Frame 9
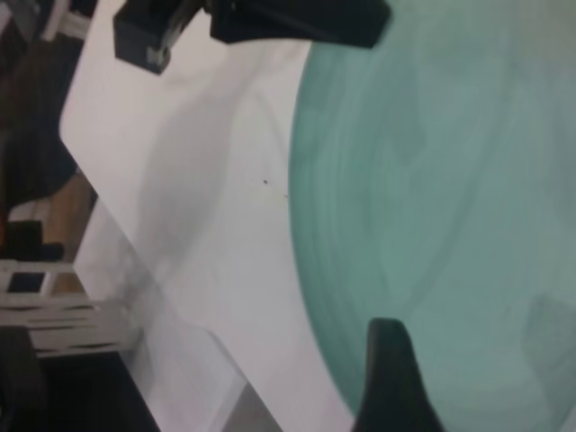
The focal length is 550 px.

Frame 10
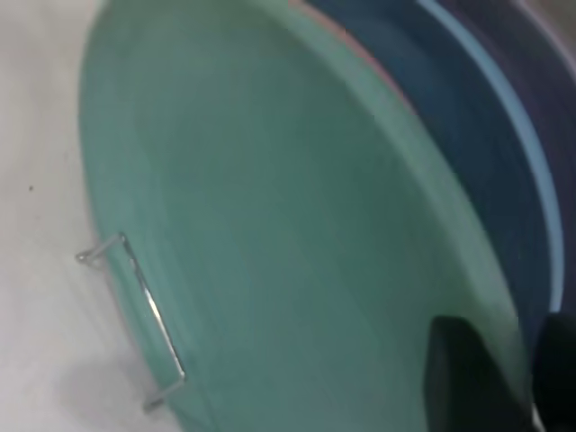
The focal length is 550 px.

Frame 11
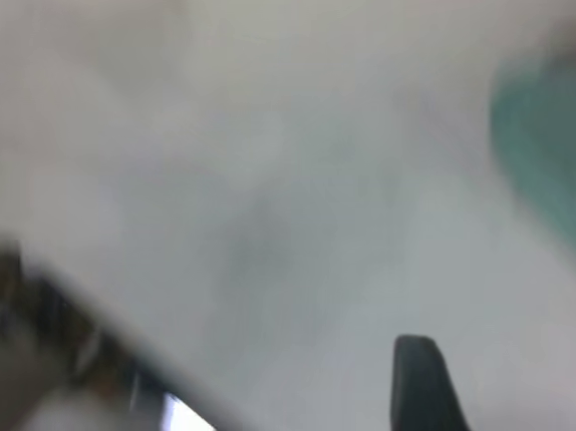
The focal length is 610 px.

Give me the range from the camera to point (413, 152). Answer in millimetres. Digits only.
511
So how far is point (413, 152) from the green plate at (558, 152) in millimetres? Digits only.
110
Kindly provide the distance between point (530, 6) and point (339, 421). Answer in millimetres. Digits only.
381
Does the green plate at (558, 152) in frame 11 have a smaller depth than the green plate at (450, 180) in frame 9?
no
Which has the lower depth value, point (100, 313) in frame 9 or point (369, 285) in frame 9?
point (369, 285) in frame 9
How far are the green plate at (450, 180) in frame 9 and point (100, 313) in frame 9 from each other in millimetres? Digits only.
1036
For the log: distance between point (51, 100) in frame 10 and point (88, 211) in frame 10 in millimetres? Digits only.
66
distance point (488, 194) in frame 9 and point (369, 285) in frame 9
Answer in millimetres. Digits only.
90
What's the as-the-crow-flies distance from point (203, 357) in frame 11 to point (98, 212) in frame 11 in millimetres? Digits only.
167
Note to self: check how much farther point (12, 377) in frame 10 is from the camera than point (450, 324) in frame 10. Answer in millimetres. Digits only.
147
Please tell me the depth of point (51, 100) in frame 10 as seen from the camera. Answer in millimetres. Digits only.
305
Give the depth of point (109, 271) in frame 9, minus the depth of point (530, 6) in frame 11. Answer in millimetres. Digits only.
717
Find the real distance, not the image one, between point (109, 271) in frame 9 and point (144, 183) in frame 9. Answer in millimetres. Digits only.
752
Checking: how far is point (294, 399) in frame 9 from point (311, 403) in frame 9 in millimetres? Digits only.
15
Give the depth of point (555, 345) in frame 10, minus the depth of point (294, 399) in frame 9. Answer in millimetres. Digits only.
-261
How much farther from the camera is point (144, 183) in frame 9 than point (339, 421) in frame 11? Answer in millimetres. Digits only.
104
